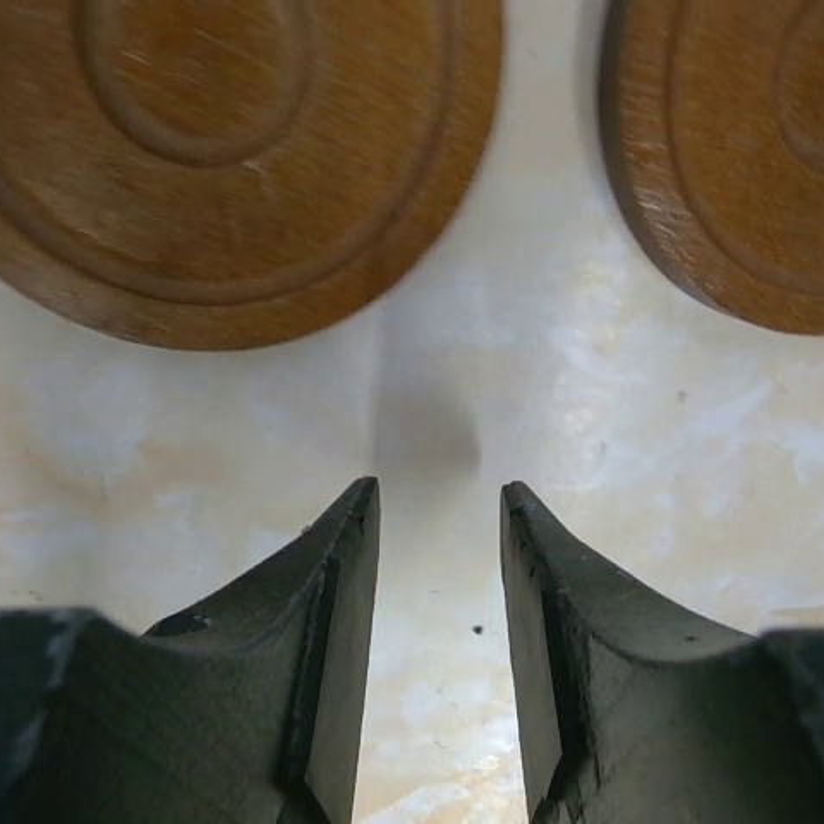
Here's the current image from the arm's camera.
Is the wood coaster at <184, 172> less than 20cm from where the fingers end?
=> yes
